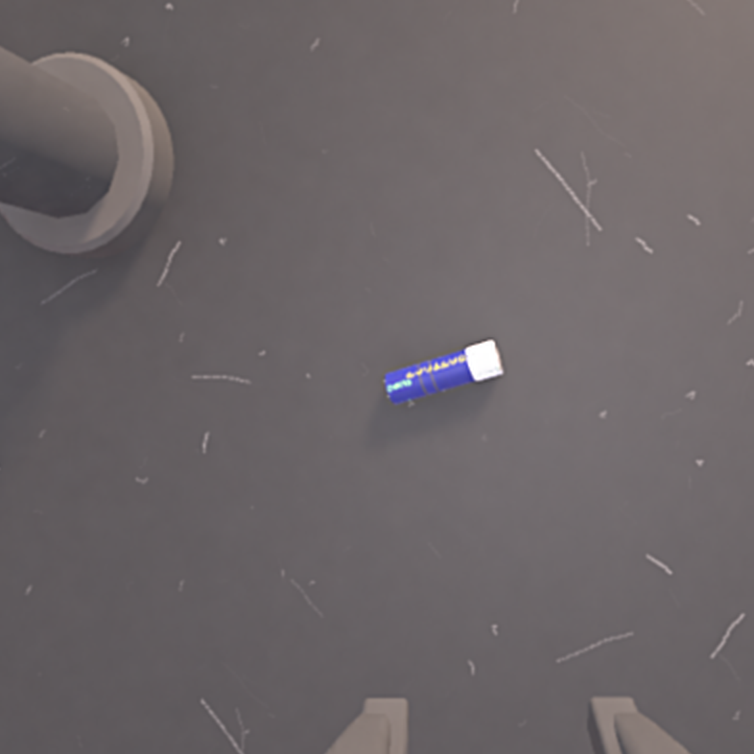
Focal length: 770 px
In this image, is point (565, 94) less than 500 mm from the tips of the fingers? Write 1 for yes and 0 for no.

1

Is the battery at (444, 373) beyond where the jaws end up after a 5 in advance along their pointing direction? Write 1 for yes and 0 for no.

1

